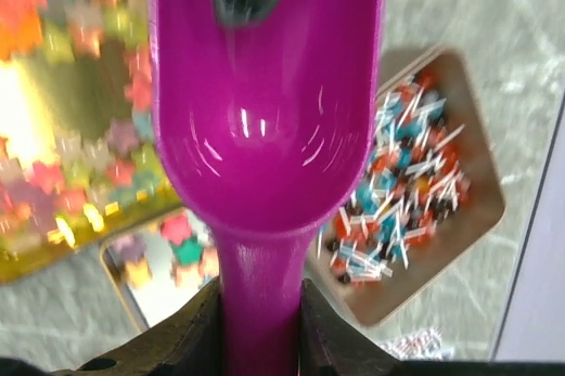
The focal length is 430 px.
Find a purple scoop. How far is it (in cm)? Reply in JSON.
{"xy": [262, 106], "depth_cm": 11.5}
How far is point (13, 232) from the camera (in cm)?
28.4
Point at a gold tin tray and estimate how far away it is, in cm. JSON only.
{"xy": [367, 302], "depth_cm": 40.7}
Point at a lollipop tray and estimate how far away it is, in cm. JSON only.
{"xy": [426, 199], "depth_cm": 41.4}
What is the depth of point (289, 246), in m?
0.110
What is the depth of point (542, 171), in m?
0.488
